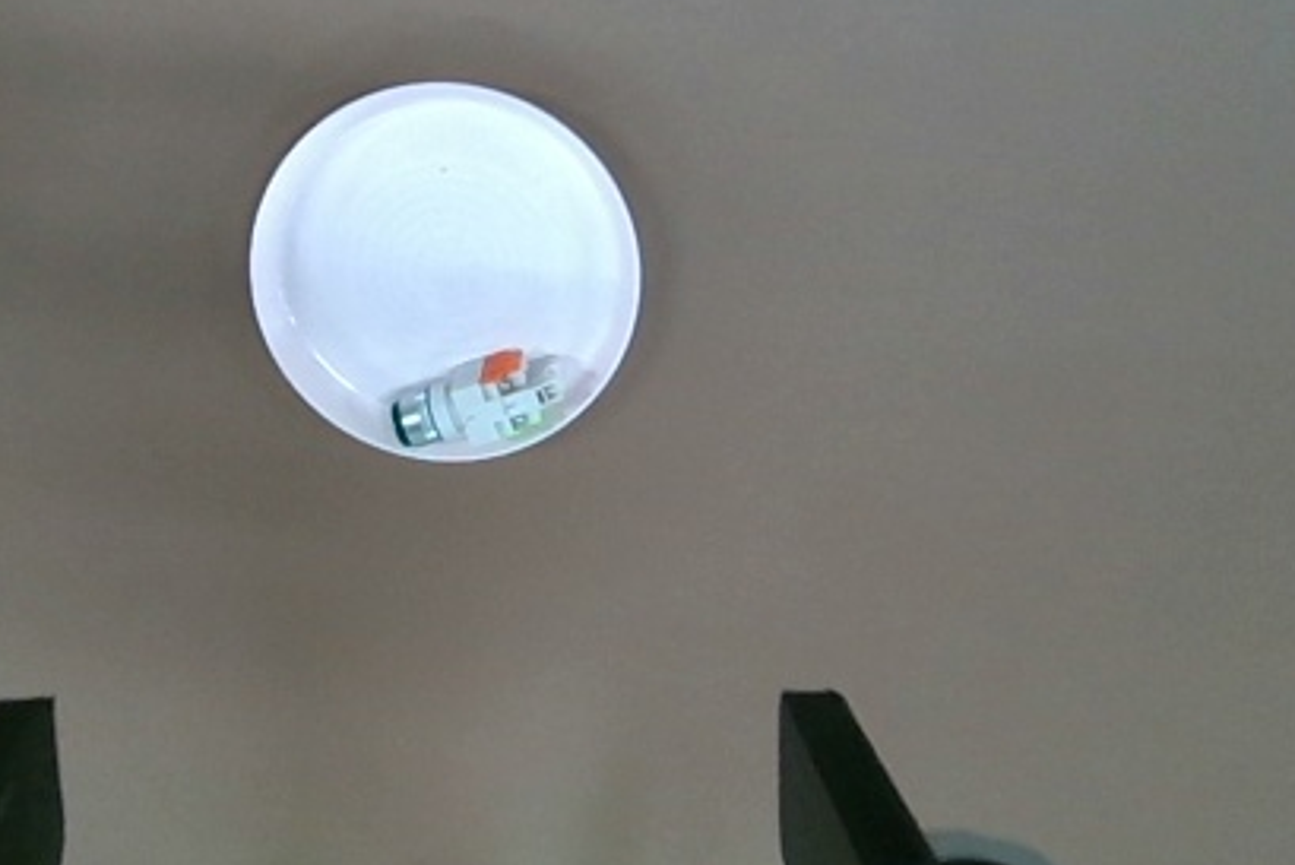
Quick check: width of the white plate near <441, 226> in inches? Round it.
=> About 7 inches.
